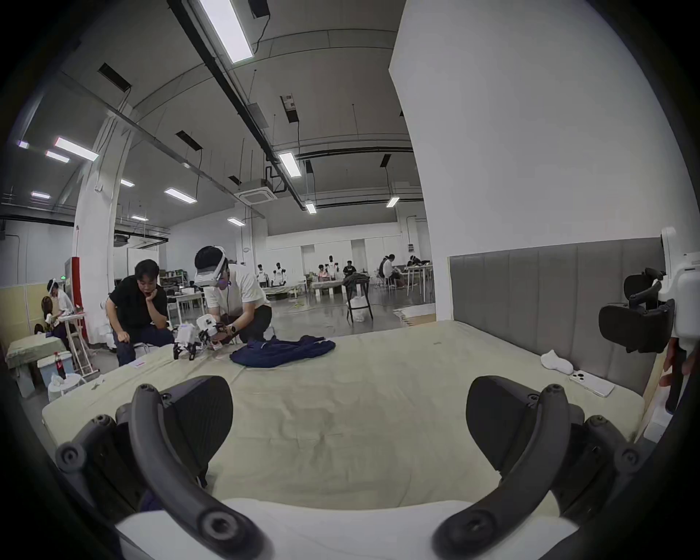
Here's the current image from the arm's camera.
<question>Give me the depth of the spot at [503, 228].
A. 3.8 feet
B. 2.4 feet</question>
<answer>B</answer>
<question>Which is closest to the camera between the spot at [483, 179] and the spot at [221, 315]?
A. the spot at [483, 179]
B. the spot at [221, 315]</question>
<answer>A</answer>
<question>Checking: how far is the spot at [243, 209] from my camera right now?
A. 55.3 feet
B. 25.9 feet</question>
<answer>B</answer>
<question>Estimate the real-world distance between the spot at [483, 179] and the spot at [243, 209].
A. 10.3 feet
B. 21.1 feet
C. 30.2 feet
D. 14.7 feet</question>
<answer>C</answer>
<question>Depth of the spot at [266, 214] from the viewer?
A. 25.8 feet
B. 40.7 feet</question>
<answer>A</answer>
